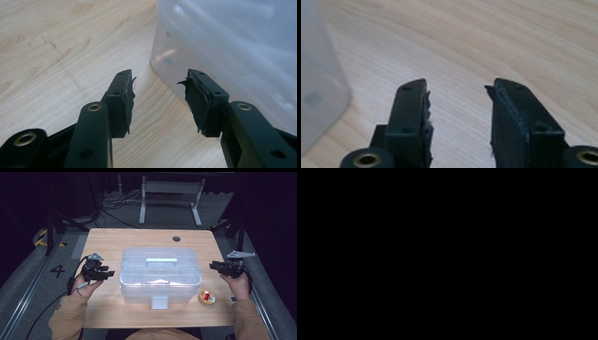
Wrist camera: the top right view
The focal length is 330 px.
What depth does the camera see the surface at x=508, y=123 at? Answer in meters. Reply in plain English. The surface at x=508, y=123 lies at roughly 0.087 meters from the camera.
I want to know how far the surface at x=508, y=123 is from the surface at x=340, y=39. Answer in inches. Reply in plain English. The surface at x=508, y=123 and the surface at x=340, y=39 sit about 8.5 inches from each other.
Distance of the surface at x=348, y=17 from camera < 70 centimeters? yes
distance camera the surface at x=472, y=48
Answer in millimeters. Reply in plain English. In this image, the depth of the surface at x=472, y=48 is roughly 259 millimeters.
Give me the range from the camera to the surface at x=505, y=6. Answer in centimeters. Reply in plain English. The depth of the surface at x=505, y=6 is 28.7 centimeters.
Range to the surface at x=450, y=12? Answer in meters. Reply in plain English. The camera sees the surface at x=450, y=12 at a depth of 0.284 meters.
